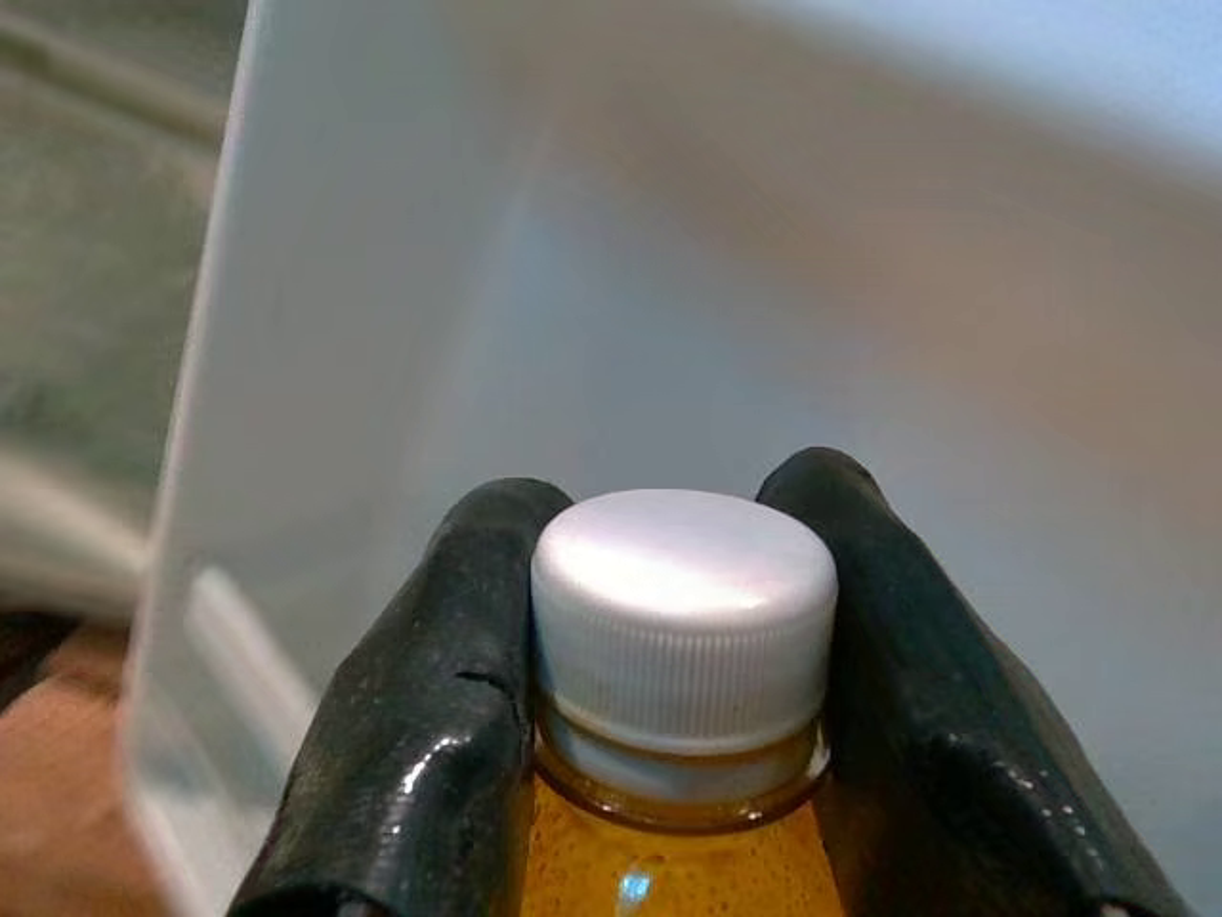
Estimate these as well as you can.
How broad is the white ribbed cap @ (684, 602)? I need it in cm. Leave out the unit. 2.5
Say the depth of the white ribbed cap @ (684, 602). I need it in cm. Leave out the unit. 6.3
